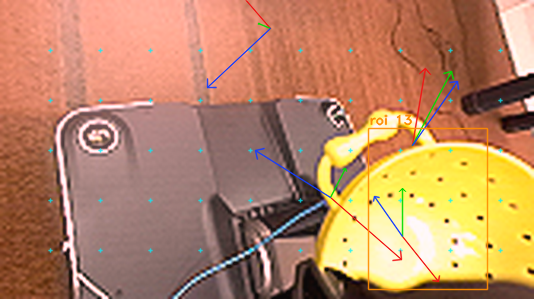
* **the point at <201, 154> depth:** 20.2 in
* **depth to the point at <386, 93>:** 48.3 in
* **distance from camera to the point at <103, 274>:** 15.9 in
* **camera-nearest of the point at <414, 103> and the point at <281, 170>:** the point at <281, 170>
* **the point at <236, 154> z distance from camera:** 23.5 in
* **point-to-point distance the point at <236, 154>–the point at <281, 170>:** 4.4 in
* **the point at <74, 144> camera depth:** 17.1 in
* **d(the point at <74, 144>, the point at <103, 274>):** 7.7 in
